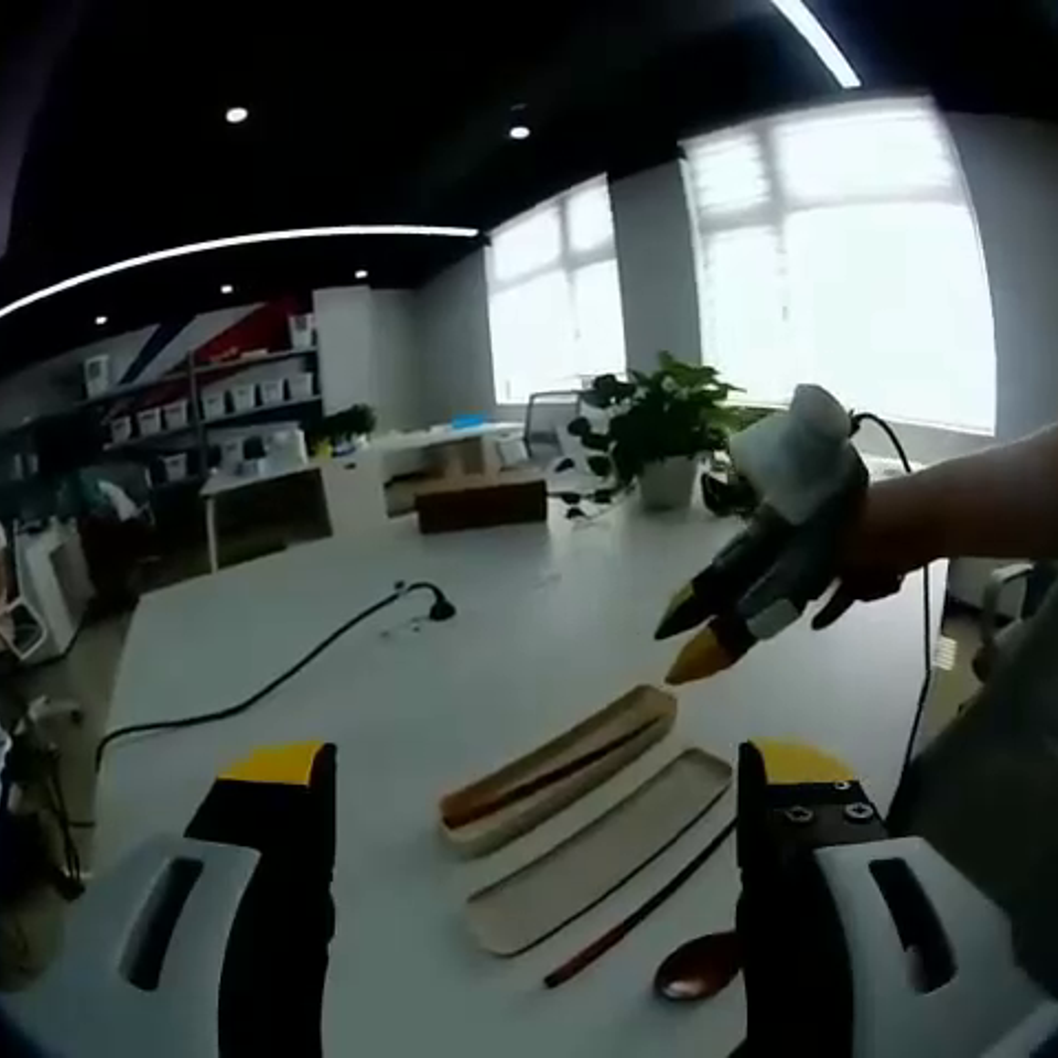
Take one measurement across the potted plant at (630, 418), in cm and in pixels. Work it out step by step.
True span: about 30.5 cm
Opposite edges: (588, 395), (700, 457)
Span in pixels = sqrt((700 - 588)^2 + (457 - 395)^2) = 128 px
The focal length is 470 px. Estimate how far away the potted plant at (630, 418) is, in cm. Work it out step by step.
Distance = focal length * true span / span in pixels = 470 * 30.5 / 128 = 112.0 cm
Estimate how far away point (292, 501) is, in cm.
448.4
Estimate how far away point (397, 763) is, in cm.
37.9
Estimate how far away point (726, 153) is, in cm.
197.6
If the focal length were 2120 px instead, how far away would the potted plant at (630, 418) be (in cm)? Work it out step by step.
Distance = focal length * true span / span in pixels = 2120 * 30.5 / 128 = 505.2 cm
